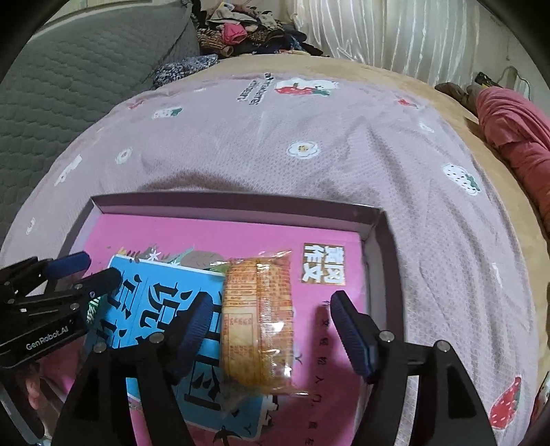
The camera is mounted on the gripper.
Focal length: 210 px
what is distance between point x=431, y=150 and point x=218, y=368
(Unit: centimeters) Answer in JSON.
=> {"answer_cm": 37.2}
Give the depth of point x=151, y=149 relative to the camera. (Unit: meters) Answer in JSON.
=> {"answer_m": 0.249}
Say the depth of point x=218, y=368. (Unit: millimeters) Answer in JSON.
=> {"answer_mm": 116}
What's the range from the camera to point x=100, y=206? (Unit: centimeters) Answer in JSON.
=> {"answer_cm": 18.8}
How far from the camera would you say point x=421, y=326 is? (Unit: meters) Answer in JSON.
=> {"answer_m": 0.118}
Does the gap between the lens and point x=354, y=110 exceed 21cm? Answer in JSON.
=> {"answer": true}
